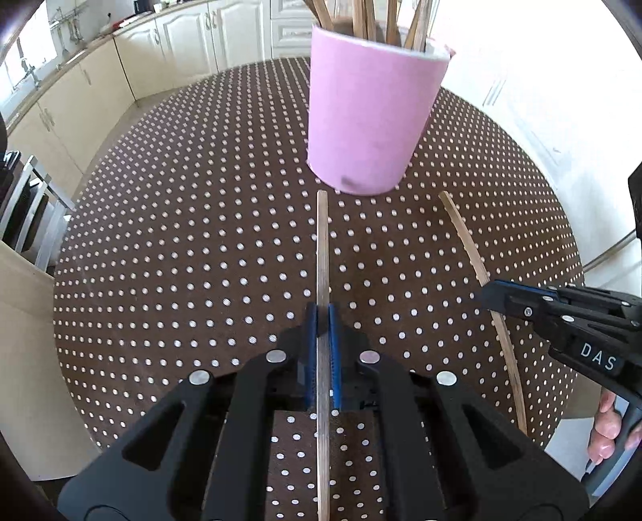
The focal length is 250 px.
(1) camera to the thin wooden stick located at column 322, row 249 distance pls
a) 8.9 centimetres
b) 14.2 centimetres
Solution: b
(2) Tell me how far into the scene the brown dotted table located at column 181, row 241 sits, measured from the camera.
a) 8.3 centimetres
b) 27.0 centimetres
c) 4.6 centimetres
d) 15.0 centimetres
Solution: d
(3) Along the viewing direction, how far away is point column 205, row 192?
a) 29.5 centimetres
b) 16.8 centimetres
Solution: b
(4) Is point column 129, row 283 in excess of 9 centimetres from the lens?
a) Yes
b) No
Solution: a
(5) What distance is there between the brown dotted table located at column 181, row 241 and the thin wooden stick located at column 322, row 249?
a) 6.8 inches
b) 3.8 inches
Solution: b
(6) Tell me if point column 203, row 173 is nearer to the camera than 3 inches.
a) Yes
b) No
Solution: b
